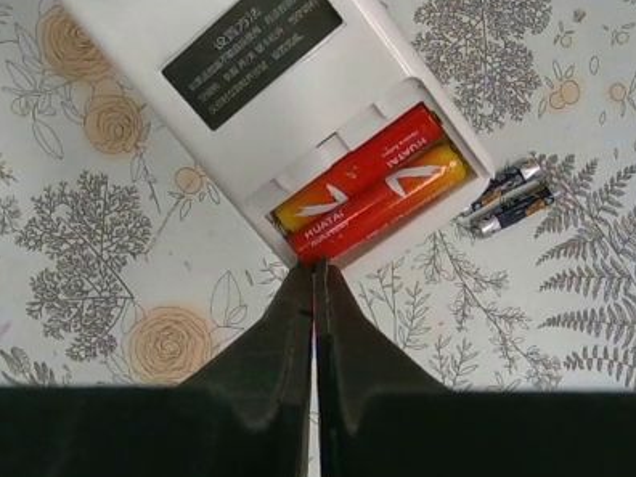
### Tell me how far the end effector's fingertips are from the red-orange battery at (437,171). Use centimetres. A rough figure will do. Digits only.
4

